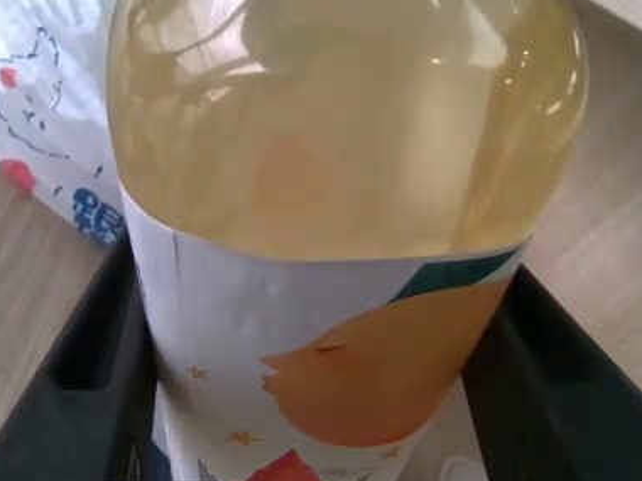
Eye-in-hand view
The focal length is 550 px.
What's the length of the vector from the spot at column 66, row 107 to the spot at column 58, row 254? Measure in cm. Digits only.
7.7
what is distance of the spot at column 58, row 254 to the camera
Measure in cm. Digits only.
27.8
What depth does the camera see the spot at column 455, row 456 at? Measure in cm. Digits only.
35.6
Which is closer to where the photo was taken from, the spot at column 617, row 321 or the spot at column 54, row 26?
spot at column 54, row 26
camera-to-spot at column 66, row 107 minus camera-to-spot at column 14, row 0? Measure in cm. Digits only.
-4.9
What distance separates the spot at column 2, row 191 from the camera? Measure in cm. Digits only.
28.6
